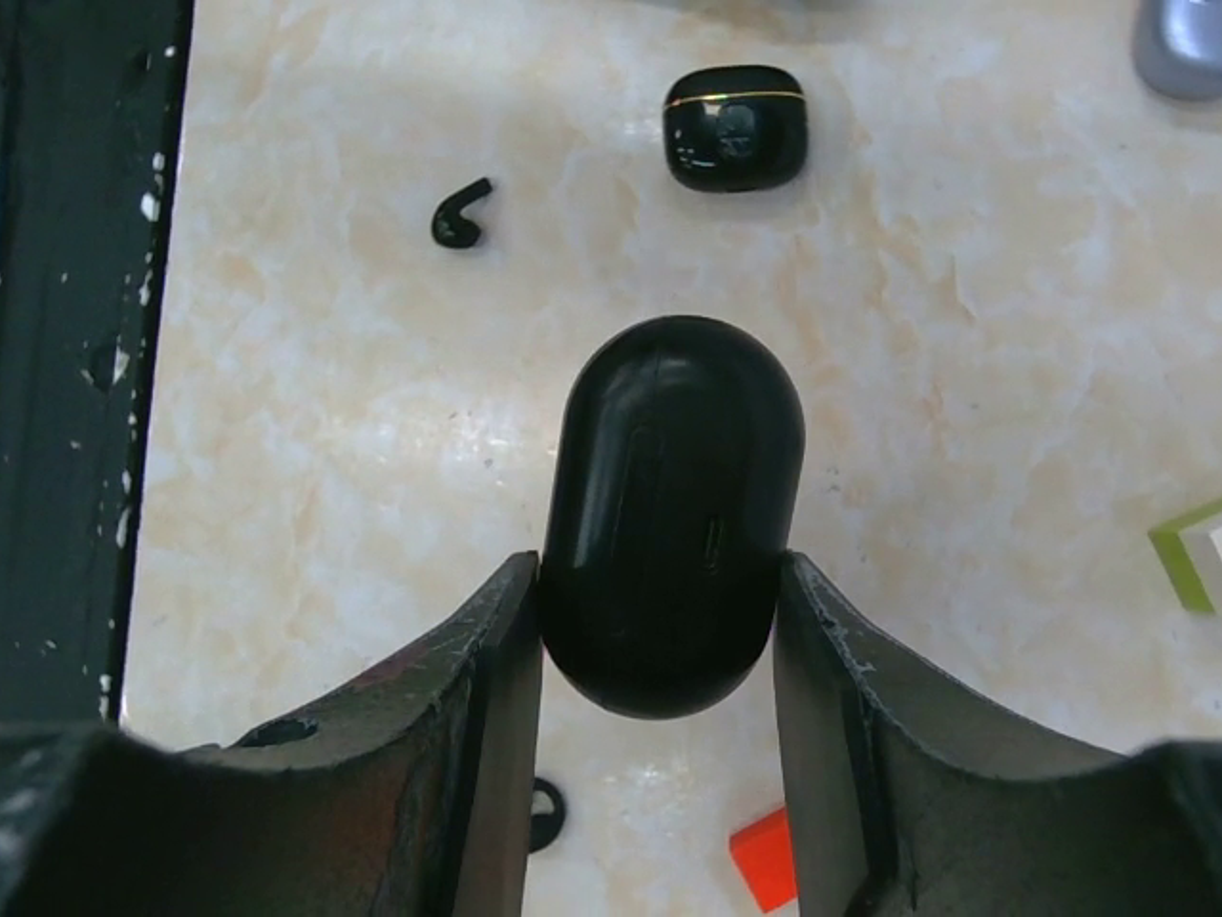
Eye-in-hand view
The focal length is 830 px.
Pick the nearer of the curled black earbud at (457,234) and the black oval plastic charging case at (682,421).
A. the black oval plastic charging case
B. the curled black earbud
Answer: A
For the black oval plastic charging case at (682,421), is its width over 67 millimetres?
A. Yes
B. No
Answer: B
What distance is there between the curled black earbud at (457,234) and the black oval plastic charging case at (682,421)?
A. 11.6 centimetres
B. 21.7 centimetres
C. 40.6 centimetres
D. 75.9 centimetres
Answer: B
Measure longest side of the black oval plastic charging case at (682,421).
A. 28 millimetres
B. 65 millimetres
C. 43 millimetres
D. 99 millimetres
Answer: B
